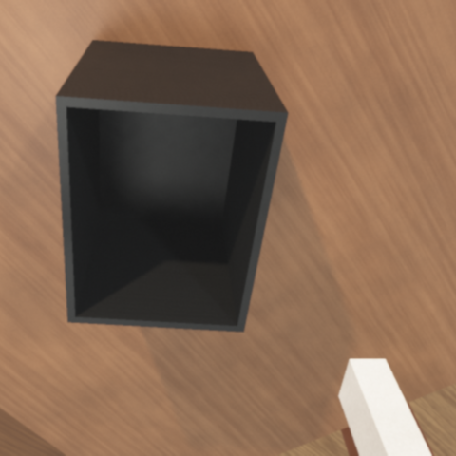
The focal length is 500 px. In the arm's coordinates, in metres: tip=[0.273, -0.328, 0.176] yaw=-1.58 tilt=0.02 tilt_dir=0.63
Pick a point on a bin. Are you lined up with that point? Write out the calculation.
Bin: pixel (165, 183)
Going straight down, the gripper lands at: (169, 166)
Error right in the image: about -0.002 m
Error up in the image: about -0.010 m
Image right, in the arm's axes = (cos(yaw), sin(yaw)) = (cos(-1.58), sin(-1.58)) = (-0.009, -1.000)
Image up, in the arm's axes = (-sin(yaw), cos(yaw)) = (1.000, -0.009)
Move = error right * image right + error up * image up = -0.002 * (-0.009, -1.000) + (-0.010) * (1.000, -0.009) = (-0.010, 0.002) m
Target = tip + move = (0.273, -0.328) + (-0.010, 0.002) = (0.263, -0.326) m
Length of the move = sqrt((-0.010)^2 + 0.002^2) = 0.010 m
Lined up (within 0.02 m)? 0.010 < 0.02, so yes
